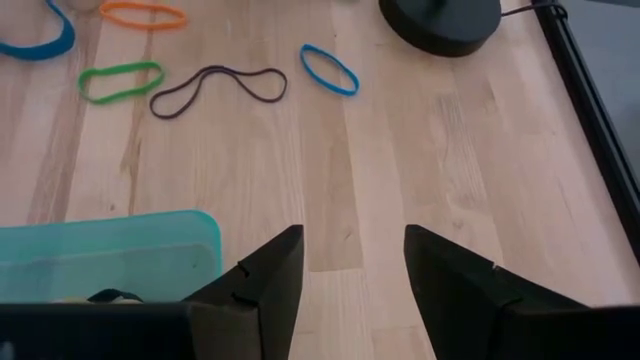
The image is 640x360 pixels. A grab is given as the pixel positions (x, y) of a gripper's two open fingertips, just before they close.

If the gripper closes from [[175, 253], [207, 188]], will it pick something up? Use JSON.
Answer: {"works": true}

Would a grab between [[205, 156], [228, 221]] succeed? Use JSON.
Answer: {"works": false, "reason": "finger_hits_object"}

